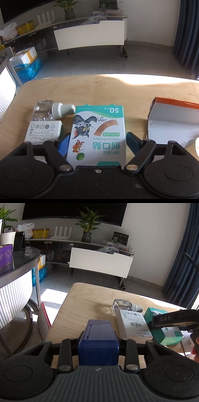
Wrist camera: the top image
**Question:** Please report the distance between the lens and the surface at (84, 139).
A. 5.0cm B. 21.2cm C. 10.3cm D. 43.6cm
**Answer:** C. 10.3cm

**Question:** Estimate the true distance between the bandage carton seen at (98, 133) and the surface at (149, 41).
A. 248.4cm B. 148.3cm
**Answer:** B. 148.3cm

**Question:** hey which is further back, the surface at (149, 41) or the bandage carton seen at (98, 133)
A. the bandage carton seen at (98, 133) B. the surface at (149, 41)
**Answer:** B. the surface at (149, 41)

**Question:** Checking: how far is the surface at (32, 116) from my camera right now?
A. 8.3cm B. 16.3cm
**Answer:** B. 16.3cm

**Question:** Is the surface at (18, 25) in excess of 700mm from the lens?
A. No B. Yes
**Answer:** B. Yes

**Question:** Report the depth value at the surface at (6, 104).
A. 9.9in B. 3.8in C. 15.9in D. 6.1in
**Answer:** C. 15.9in

